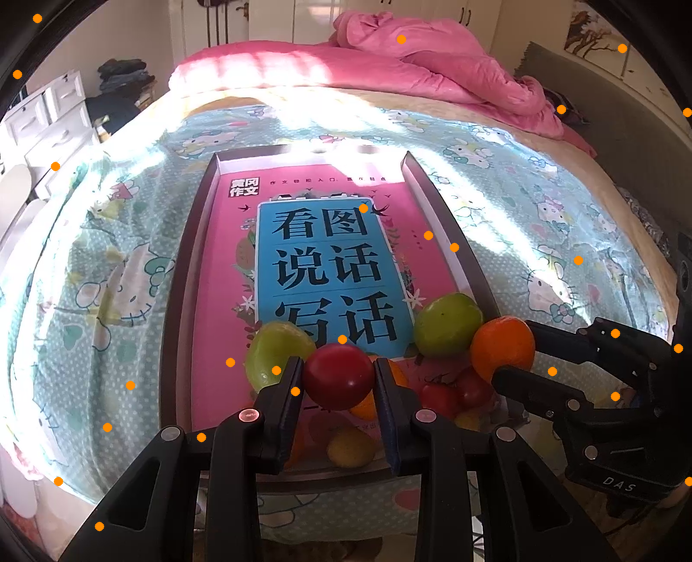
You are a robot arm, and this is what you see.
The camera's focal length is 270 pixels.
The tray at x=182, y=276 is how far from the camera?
roughly 17.0 centimeters
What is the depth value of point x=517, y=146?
roughly 44.2 centimeters
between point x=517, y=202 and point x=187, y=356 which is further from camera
point x=517, y=202
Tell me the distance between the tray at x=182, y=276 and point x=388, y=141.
roughly 35.4 centimeters
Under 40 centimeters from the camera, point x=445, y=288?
yep
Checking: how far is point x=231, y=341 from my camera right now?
roughly 16.8 centimeters
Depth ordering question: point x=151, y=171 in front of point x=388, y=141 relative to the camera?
yep
